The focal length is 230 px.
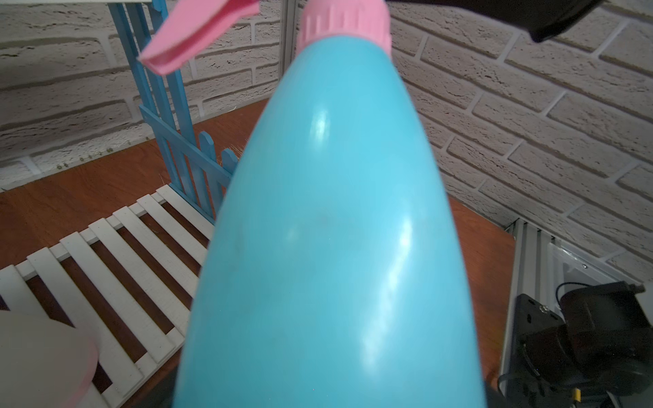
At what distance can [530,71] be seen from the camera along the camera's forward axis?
15.59 inches

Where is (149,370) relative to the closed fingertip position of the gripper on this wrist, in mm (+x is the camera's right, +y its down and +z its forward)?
(-179, 105, 142)

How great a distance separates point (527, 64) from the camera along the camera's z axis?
394 mm

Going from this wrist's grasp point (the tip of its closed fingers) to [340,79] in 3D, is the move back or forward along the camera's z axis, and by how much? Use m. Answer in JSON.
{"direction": "back", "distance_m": 0.036}

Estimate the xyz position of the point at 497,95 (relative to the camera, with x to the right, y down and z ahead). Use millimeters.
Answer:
(337, -206, 438)

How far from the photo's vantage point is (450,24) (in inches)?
16.89

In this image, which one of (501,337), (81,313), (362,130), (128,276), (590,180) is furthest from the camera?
(590,180)

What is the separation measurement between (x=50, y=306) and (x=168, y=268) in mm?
118

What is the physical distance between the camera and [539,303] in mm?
392

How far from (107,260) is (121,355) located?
0.12 m

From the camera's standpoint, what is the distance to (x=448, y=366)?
51mm

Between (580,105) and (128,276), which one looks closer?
(128,276)

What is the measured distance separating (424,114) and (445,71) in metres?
0.09

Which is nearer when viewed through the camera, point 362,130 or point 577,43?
point 362,130

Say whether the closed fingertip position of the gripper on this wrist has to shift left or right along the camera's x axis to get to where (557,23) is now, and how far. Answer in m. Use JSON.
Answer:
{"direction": "right", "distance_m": 0.096}

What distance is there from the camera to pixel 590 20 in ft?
1.10

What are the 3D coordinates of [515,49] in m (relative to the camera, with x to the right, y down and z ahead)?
(0.334, -0.260, 0.393)

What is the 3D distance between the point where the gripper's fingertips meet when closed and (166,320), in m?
0.26

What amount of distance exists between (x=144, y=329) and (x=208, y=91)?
484mm

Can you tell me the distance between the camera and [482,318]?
0.36 meters

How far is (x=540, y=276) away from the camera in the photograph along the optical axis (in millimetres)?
435

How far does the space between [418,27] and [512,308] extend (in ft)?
1.71

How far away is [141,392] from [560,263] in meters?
0.71

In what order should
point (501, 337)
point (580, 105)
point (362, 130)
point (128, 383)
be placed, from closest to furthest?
point (362, 130) < point (128, 383) < point (501, 337) < point (580, 105)

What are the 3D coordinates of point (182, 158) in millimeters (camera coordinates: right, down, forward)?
(-190, -66, 314)

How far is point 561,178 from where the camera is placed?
17.47 inches
